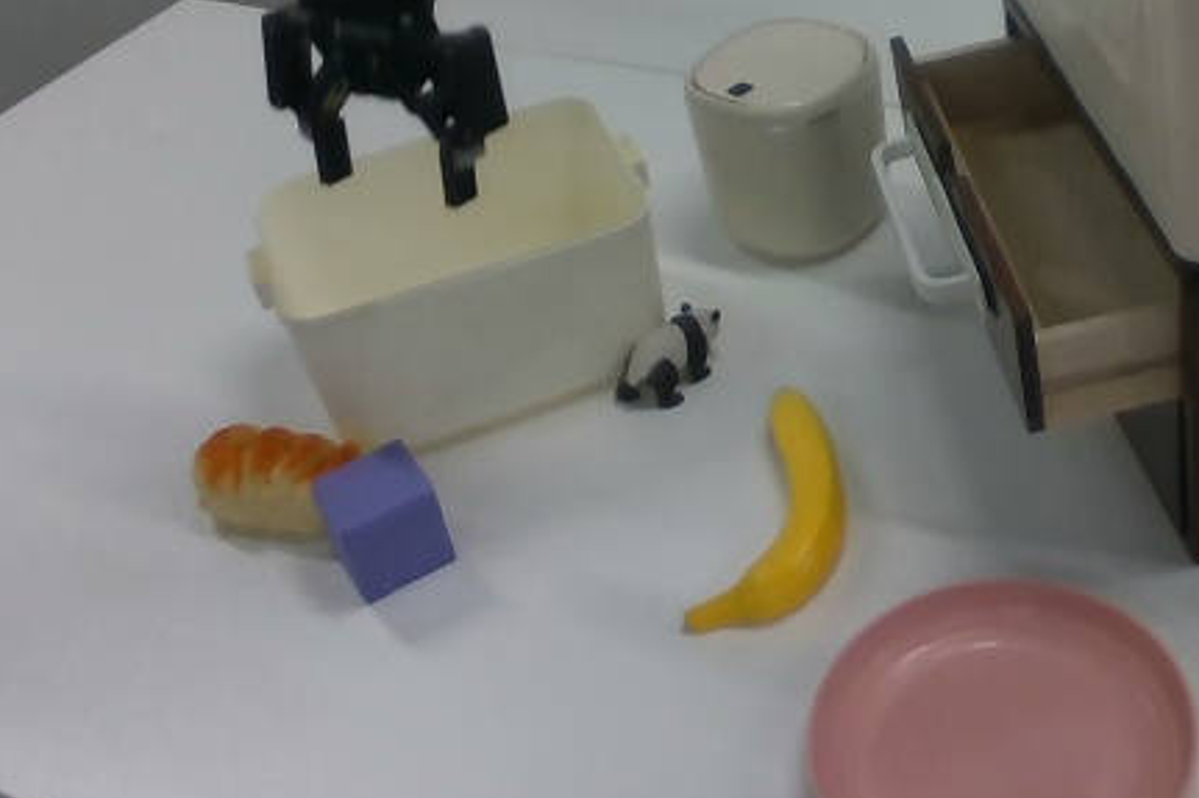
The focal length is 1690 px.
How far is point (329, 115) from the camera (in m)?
0.987
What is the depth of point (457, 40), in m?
0.911
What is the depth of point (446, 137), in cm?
93.4
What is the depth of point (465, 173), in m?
0.947
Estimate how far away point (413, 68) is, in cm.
92.9
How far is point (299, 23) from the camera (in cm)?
96.4
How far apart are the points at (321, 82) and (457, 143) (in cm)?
8.9
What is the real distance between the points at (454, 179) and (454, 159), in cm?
1.2
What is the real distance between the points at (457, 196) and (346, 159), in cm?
9.4
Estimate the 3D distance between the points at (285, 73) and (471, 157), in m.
0.124
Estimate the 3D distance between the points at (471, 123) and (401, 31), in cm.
6.3
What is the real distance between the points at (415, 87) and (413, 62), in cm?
2.1
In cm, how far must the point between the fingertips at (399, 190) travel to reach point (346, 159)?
4.5
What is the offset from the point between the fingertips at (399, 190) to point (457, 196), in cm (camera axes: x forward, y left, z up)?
-2.9, -4.1, -0.3
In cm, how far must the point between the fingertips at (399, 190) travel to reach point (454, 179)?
5.3
